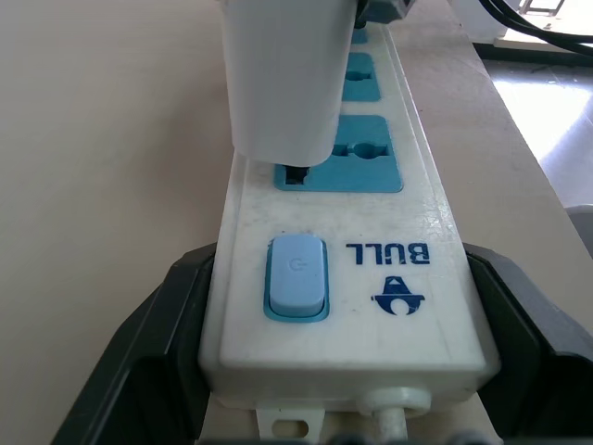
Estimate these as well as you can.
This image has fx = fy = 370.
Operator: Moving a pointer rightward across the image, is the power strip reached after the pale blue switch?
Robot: Yes
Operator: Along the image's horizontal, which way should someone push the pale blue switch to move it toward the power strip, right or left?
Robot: Right
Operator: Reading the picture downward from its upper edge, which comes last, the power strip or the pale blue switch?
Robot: The power strip
